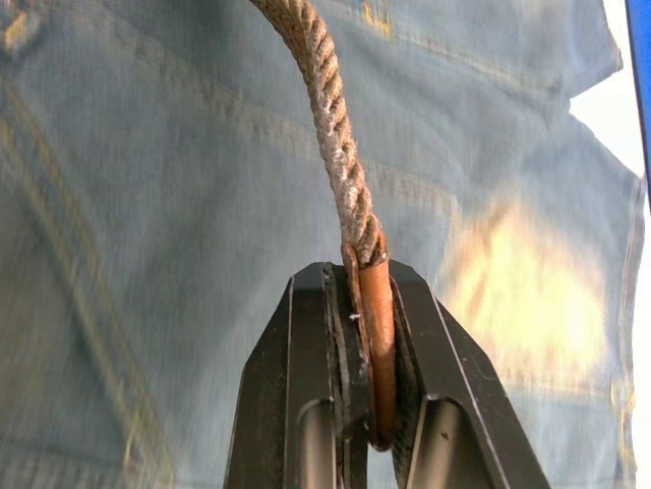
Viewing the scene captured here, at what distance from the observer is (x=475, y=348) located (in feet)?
0.213

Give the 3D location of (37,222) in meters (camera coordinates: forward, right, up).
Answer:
(0.123, -0.090, 0.006)

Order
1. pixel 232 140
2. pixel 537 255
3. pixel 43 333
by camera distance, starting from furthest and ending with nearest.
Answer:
pixel 537 255, pixel 232 140, pixel 43 333

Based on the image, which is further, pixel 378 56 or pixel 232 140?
pixel 378 56

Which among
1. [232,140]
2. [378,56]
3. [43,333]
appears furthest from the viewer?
[378,56]

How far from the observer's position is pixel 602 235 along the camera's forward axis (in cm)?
32.6

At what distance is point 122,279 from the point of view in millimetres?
135

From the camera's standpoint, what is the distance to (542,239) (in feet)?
0.925

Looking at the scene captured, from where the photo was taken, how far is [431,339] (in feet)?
0.211

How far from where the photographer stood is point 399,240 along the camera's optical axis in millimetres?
204

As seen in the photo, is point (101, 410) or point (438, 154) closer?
point (101, 410)

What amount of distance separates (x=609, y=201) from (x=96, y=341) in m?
0.386

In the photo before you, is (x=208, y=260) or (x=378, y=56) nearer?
(x=208, y=260)

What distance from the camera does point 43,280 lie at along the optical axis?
123 mm

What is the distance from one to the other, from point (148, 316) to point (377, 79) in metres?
0.158

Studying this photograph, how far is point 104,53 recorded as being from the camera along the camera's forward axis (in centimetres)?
13.9

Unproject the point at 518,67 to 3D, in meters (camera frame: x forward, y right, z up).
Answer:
(0.279, 0.136, 0.122)

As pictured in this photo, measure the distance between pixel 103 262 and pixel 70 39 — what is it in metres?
0.076

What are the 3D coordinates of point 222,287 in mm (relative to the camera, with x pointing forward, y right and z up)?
(152, -39, -18)

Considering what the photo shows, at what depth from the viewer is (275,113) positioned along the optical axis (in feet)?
0.564

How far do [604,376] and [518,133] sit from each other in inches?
7.81

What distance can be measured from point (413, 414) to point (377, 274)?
0.075 feet

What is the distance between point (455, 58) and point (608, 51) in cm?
22.4
